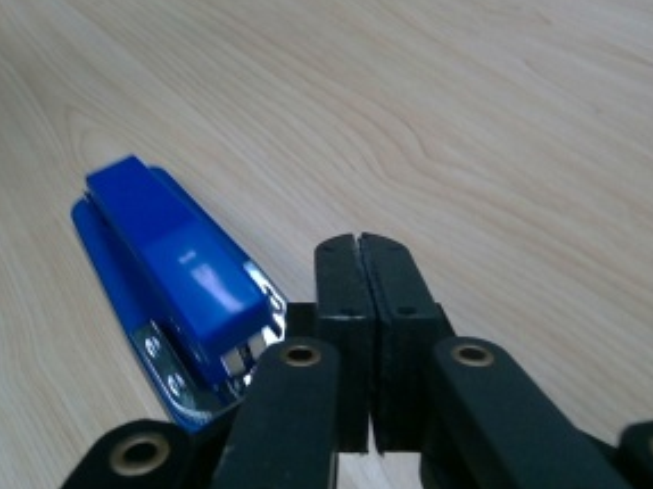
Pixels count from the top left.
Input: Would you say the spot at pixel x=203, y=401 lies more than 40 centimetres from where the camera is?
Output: Nope
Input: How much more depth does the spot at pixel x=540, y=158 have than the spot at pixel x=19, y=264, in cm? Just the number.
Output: 3.3
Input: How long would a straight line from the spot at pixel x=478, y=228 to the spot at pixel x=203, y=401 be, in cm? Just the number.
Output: 13.8
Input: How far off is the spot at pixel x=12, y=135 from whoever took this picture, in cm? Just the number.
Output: 27.5
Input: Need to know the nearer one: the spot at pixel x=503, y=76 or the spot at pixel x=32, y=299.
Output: spot at pixel x=32, y=299
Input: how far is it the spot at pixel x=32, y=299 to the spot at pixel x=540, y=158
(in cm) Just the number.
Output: 24.5
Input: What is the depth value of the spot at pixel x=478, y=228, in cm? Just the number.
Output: 22.2
